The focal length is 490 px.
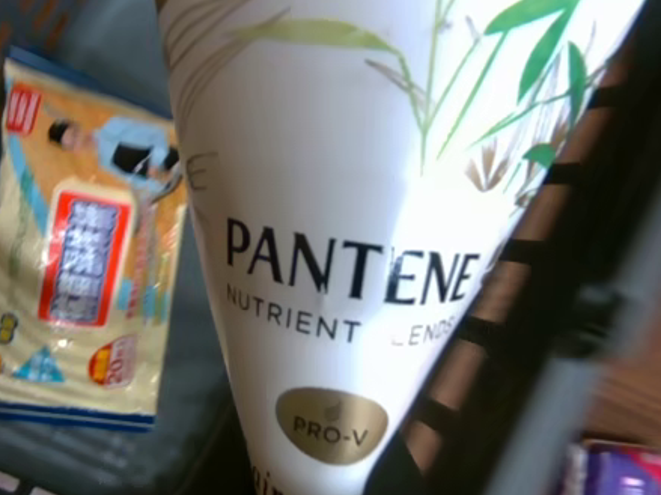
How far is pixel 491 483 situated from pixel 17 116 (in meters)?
0.310

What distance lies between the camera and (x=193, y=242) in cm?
34.9

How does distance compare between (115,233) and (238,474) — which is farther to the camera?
(115,233)

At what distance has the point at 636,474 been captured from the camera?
456mm

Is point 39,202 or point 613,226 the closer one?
point 613,226

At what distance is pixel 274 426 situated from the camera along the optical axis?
62mm

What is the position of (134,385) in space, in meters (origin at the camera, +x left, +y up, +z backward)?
(0.137, -0.097, -0.332)

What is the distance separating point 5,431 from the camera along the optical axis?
311 mm

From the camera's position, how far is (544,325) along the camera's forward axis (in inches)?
6.68

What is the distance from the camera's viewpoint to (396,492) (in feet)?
0.202

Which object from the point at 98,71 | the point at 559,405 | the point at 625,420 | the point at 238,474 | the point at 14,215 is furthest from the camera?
the point at 625,420

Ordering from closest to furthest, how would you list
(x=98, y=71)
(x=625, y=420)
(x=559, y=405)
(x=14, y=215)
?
(x=559, y=405)
(x=14, y=215)
(x=98, y=71)
(x=625, y=420)

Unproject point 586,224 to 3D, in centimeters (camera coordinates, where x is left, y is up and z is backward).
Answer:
(-8.9, 0.8, -17.8)

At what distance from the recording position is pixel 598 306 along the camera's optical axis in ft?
0.521

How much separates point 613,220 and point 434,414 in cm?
9.3

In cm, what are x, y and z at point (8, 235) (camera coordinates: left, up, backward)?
(20.1, 0.8, -28.9)

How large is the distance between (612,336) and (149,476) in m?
0.320

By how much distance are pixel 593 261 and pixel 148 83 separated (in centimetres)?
29.4

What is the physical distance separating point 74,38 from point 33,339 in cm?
20.1

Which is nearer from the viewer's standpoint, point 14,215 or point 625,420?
point 14,215

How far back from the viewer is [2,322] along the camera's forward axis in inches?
11.63

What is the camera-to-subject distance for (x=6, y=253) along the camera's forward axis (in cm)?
29.0

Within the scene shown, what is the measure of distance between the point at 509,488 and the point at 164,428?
26.7cm
